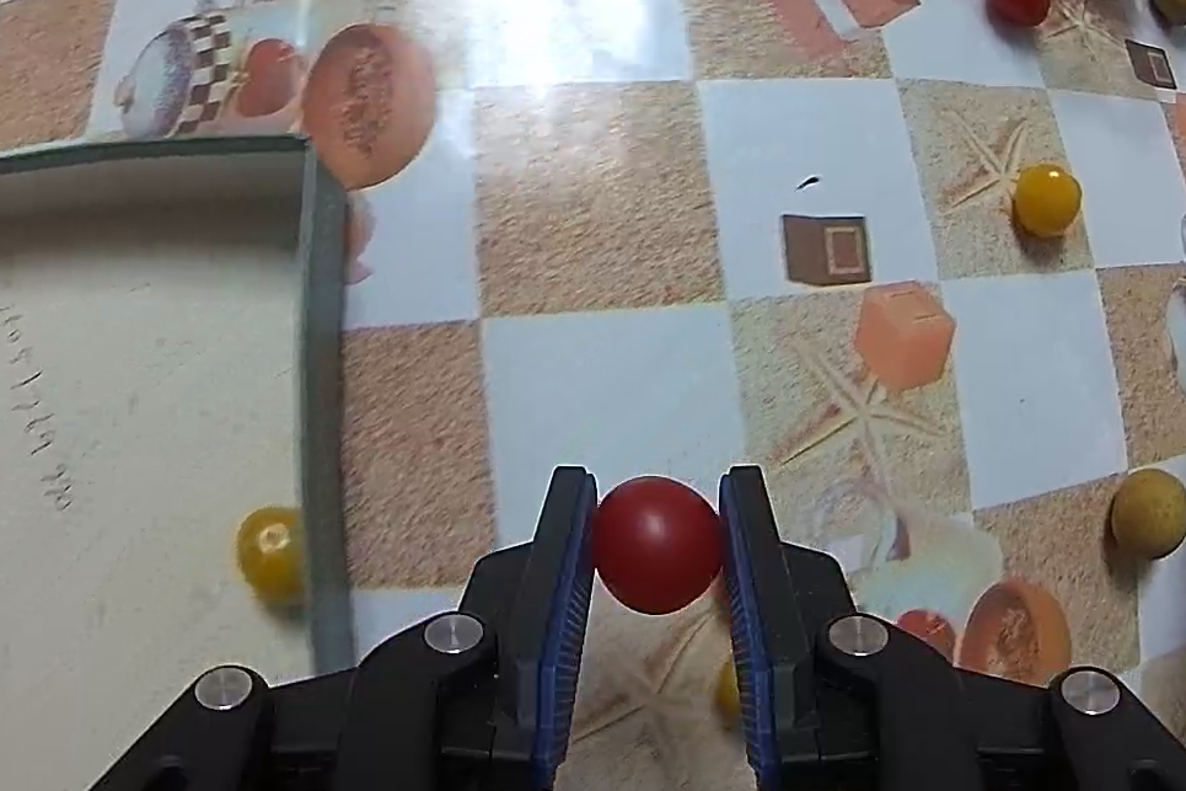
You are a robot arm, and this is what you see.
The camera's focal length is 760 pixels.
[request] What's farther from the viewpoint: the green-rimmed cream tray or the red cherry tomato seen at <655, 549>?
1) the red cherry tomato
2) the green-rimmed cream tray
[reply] 2
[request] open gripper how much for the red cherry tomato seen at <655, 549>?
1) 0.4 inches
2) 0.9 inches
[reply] 2
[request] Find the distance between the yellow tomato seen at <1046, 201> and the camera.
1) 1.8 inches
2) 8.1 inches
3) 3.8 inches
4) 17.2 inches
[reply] 2
